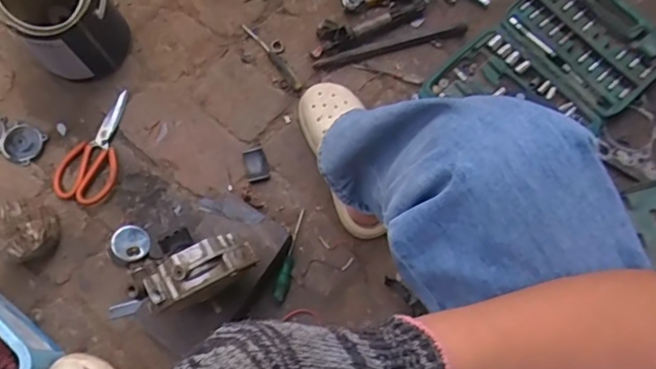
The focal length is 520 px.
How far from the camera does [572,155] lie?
33.9 cm

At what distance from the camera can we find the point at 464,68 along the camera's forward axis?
32.88 inches

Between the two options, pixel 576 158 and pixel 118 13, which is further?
pixel 118 13

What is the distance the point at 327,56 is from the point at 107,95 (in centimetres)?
36.9

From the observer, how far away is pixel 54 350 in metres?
0.722

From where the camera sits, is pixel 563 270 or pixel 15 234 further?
pixel 15 234

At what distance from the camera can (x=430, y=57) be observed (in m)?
0.858

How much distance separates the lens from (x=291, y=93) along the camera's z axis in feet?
2.787

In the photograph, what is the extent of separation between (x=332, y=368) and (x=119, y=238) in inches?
20.79

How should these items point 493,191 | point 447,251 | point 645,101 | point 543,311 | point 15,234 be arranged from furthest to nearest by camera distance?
point 645,101 → point 15,234 → point 447,251 → point 493,191 → point 543,311

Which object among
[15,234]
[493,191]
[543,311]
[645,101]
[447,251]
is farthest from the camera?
[645,101]

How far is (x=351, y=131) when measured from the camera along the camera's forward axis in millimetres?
558

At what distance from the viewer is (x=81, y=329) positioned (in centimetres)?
78.0

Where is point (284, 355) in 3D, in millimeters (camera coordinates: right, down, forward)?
(-14, 57, 174)

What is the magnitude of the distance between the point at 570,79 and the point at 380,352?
74.5cm

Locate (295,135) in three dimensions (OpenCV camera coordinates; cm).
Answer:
(-5.1, -7.7, 83.0)

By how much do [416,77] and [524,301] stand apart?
63.1 centimetres

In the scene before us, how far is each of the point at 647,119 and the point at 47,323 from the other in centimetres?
96.1

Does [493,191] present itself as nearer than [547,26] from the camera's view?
Yes

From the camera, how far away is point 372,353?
7.93 inches

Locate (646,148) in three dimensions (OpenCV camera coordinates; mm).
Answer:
(492, -56, 806)

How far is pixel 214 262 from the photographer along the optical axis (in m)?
0.609

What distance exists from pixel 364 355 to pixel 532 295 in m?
0.116
